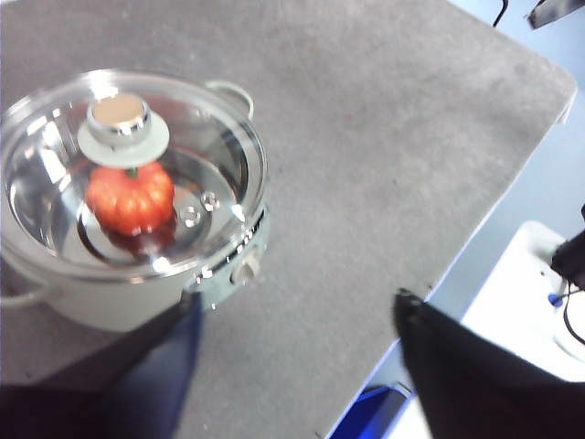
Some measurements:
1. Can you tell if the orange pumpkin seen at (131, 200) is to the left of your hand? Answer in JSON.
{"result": true}
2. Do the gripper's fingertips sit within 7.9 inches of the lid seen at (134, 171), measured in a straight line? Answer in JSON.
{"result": false}
